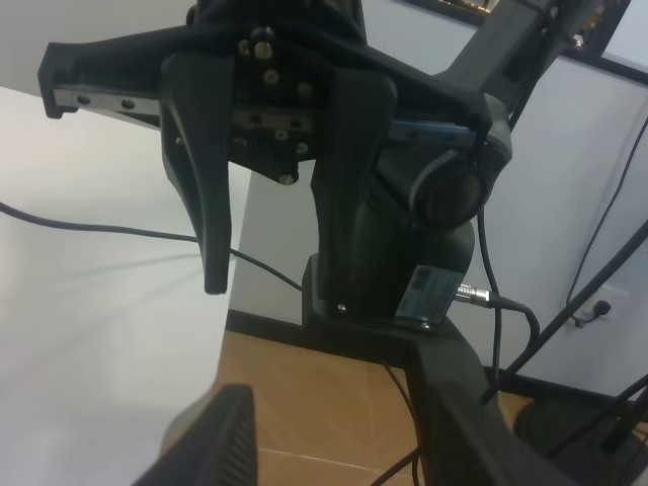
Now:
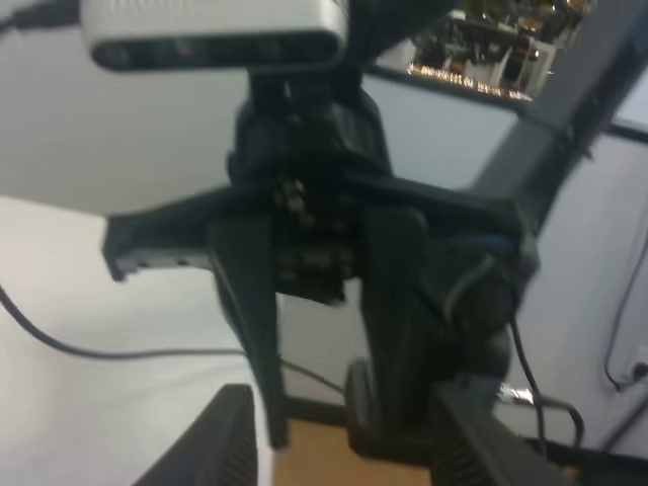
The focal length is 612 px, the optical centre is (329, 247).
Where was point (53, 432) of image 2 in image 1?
out of view
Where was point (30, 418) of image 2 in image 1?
out of view
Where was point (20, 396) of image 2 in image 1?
out of view
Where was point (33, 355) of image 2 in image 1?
out of view
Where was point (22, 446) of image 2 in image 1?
out of view
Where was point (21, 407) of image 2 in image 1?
out of view
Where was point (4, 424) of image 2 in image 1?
out of view
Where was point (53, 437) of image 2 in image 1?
out of view
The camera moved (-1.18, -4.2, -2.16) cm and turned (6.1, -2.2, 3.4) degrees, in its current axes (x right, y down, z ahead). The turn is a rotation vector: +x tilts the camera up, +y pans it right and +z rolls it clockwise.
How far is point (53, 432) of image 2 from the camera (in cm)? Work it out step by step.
Match in image 1: out of view, so can't triangulate
Estimated depth ≈ 39.6 cm
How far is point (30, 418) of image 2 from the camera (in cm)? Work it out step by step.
Match in image 1: out of view, so can't triangulate
Estimated depth ≈ 40.1 cm
